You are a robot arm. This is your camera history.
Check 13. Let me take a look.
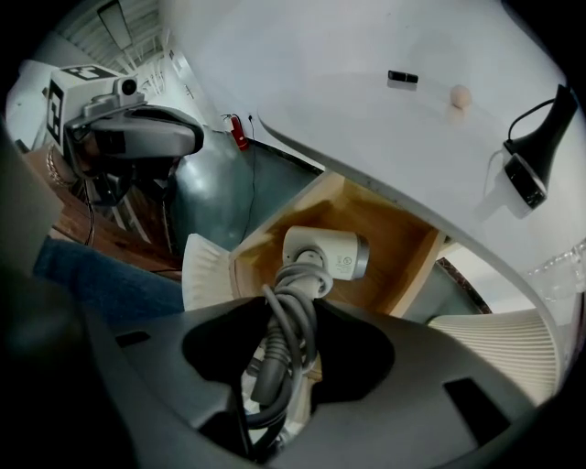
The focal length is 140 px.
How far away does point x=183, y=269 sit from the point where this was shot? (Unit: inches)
approx. 5.3 in
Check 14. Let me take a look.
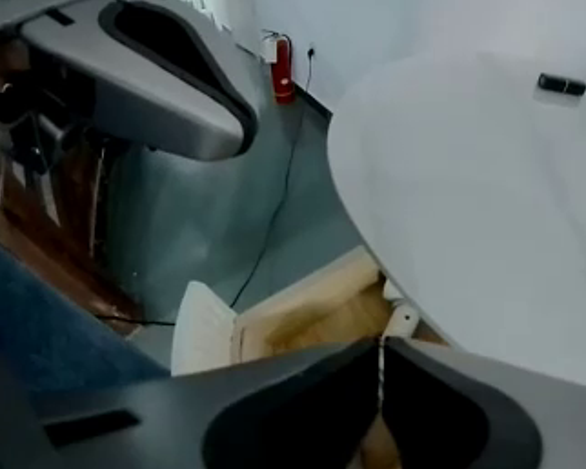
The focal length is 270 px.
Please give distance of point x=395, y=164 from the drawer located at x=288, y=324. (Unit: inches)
approx. 9.4 in
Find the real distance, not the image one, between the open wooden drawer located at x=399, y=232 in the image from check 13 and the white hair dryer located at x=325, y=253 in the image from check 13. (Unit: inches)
approx. 8.6 in
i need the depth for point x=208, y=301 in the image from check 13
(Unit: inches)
approx. 5.5 in
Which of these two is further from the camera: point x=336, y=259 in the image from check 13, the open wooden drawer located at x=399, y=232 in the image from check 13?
the open wooden drawer located at x=399, y=232 in the image from check 13
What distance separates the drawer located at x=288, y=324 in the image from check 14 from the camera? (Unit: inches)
approx. 13.6 in
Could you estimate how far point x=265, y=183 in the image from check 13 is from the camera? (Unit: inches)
approx. 54.2 in
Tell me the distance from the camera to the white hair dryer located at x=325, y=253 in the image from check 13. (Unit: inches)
approx. 5.8 in
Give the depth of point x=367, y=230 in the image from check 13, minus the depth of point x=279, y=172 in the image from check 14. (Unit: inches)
-52.2 in
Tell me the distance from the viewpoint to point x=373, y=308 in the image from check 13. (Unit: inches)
approx. 7.5 in
